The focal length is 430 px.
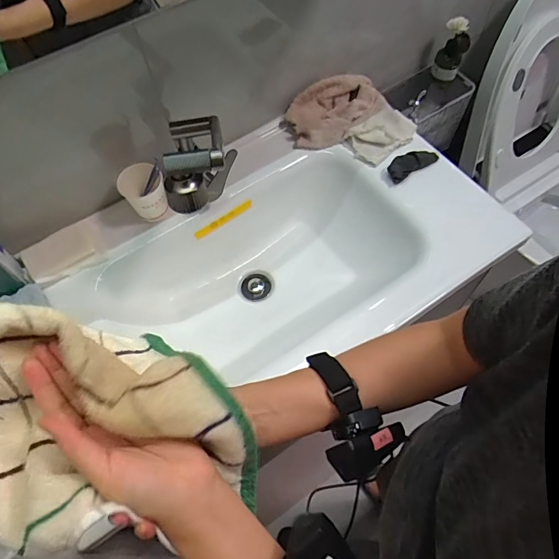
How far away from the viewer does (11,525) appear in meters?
0.301

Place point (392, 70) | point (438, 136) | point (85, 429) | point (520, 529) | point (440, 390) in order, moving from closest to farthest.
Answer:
point (520, 529)
point (85, 429)
point (440, 390)
point (438, 136)
point (392, 70)

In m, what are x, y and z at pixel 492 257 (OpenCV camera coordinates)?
(0.334, -0.035, 0.678)

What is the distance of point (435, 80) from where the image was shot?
97.8 cm

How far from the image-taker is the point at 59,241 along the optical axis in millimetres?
724

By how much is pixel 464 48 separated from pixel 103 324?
89.6cm

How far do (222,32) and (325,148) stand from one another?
0.435 meters

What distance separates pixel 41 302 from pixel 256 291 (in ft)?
1.215

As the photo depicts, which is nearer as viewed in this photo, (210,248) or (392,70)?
(210,248)

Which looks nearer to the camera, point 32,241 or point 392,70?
point 32,241

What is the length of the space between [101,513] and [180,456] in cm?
6.2

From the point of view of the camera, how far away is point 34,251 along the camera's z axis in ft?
2.324

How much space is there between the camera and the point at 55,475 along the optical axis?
0.953ft

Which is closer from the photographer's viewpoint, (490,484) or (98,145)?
(490,484)

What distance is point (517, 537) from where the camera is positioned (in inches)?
11.11

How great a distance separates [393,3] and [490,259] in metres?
0.805

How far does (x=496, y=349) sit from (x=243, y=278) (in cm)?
55.3

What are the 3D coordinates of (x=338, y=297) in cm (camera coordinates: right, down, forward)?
(10.7, 3.3, 78.3)

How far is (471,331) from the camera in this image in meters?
0.371

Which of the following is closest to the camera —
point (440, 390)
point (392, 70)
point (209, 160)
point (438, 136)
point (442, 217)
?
point (440, 390)

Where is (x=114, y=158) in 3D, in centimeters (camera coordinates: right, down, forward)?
(-28.9, -21.3, 75.7)

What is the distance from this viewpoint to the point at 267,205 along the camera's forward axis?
0.810 m

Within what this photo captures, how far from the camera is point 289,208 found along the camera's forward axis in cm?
83.2
